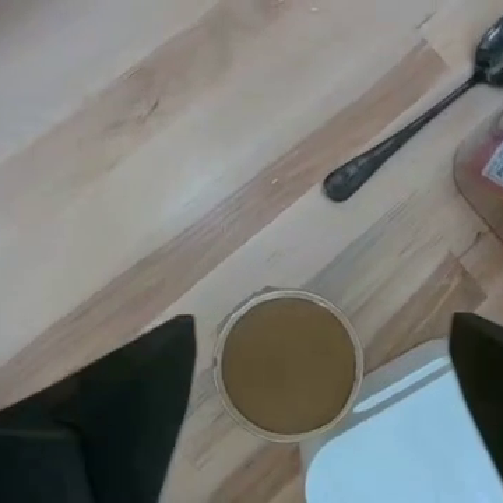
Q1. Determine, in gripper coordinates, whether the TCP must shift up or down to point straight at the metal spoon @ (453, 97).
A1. Go up.

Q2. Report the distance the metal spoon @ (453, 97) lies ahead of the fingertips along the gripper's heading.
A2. Around 23.3 cm forward.

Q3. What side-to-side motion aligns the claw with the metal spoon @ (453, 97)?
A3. Close to 10.2 cm to the right.

